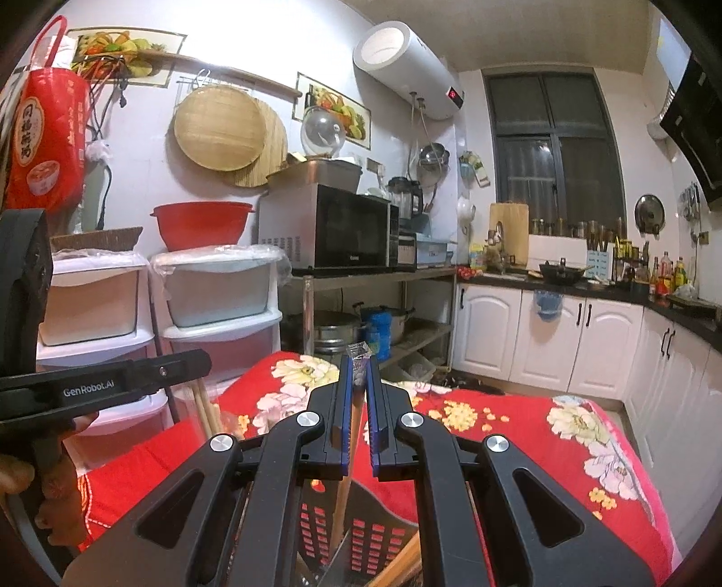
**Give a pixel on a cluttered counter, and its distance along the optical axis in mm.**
x=564, y=316, 1252mm

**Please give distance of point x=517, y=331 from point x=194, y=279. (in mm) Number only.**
1618

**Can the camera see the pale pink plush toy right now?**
no

